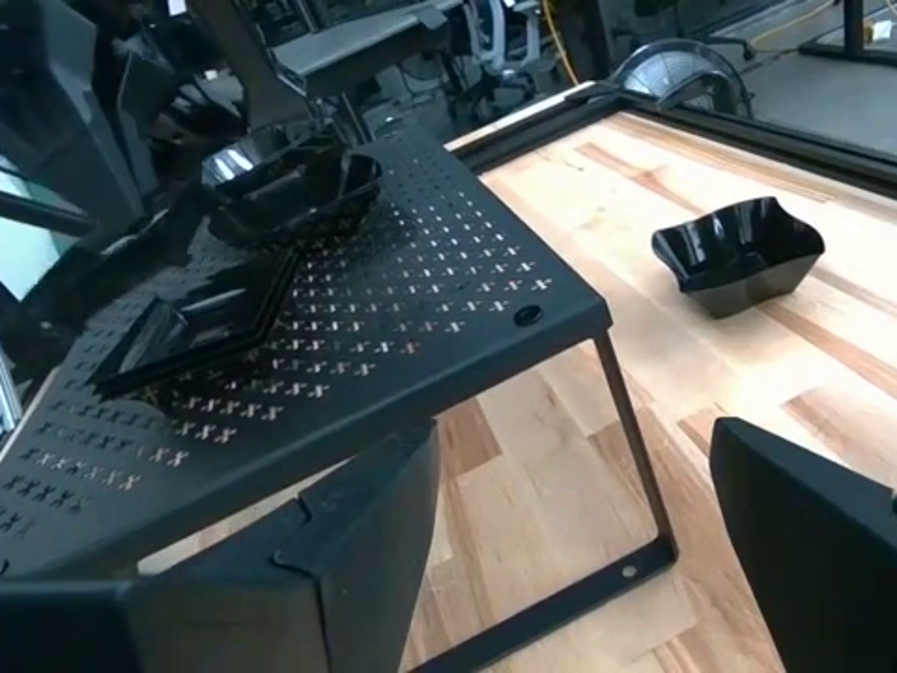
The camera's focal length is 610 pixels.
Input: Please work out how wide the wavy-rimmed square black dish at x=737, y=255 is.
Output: The real-world width of the wavy-rimmed square black dish at x=737, y=255 is close to 85 mm.
